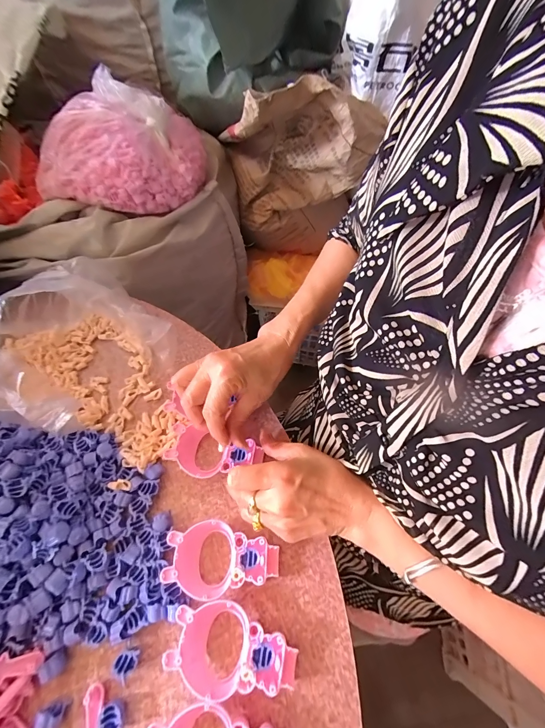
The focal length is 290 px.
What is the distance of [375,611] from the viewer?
37.7 centimetres

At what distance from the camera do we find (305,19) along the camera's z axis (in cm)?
58.7

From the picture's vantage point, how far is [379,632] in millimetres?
380

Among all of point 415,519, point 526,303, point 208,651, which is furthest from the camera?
point 208,651

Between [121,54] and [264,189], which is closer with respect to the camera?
[264,189]

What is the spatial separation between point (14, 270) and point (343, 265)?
0.510m

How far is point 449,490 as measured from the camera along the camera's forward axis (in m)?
0.188

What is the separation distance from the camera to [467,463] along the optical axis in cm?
17.9

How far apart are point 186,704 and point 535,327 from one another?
0.361m

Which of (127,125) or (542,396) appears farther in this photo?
(127,125)

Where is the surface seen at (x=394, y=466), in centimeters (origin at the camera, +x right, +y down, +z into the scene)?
(10.3, 8.6, 24.8)

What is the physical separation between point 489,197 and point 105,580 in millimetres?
402

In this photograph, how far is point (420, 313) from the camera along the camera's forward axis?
177 millimetres

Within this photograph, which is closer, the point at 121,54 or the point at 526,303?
the point at 526,303

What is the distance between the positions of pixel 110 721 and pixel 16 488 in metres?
0.208

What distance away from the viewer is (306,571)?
0.282 metres

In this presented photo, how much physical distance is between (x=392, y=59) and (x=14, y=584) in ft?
2.954

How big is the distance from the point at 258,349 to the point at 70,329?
1.007 feet

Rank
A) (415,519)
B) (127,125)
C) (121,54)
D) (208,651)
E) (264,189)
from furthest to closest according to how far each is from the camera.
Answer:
(121,54) > (264,189) > (127,125) > (208,651) > (415,519)

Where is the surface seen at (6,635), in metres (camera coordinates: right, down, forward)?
(-0.227, 0.231, 0.251)

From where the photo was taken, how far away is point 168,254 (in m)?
0.527

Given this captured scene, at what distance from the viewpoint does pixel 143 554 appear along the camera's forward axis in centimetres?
28.3

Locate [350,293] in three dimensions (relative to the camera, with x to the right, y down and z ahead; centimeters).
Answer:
(7.3, -6.5, 27.4)
